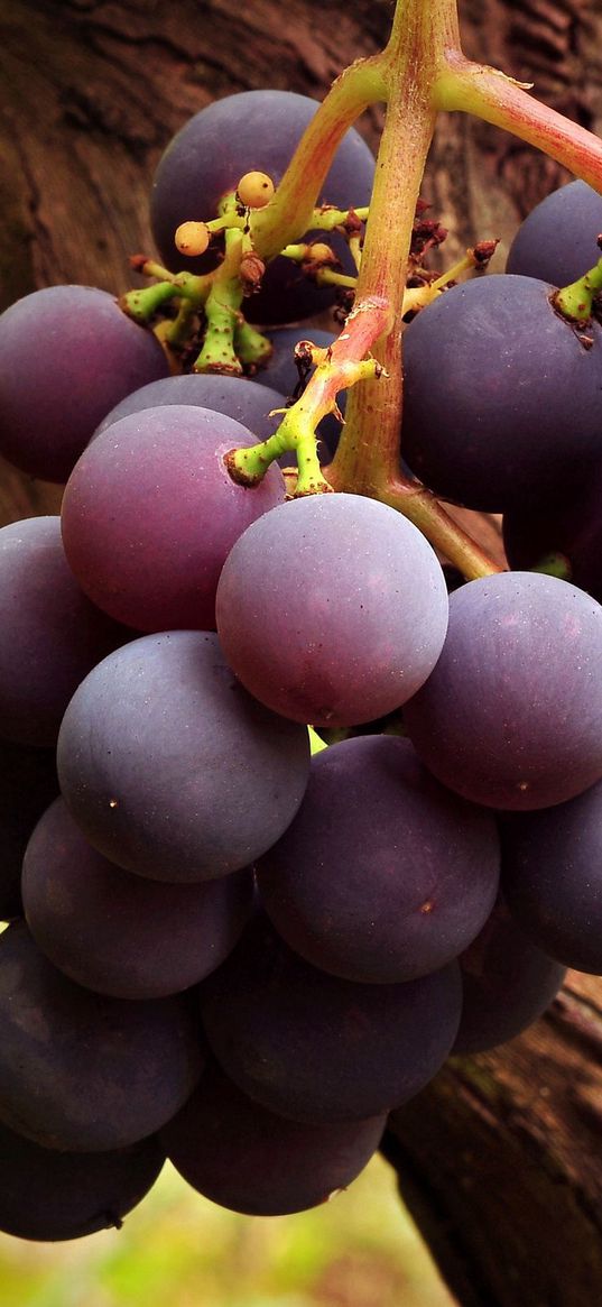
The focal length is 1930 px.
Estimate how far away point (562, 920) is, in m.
0.156
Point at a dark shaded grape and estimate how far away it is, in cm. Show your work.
Position in the image: (324, 1031)
Edges: (201, 1011), (446, 1052)
Apparent span = √((446 − 201)² + (1052 − 1011)²) = 248 px
True span ≈ 2.2 cm
Depth = focal length × true span / apparent span = 1930 × 2.2 / 248 = 17.1 cm
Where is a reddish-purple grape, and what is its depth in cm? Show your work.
Position in the image: (333, 609)
Edges: (284, 505), (380, 714)
Apparent span = √((380 − 284)² + (714 − 505)²) = 230 px
True span ≈ 1.7 cm
Depth = focal length × true span / apparent span = 1930 × 1.7 / 230 = 14.3 cm
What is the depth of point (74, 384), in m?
0.180
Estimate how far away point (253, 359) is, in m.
0.186
